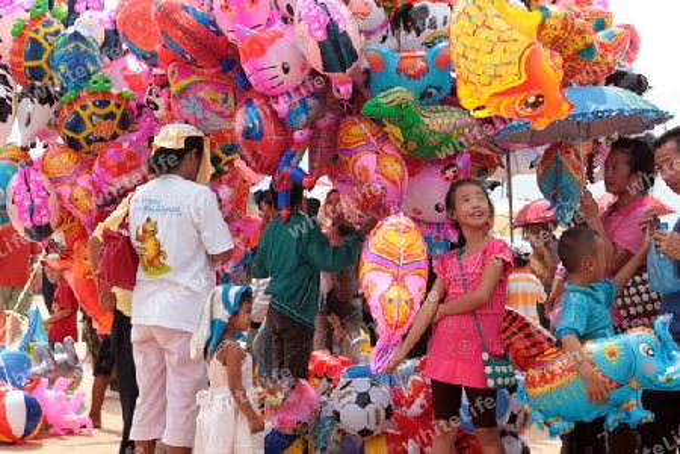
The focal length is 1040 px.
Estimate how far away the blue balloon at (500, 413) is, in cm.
481.2
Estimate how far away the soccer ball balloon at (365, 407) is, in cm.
502.3
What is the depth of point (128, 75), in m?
6.930
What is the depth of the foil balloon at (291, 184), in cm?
534.0
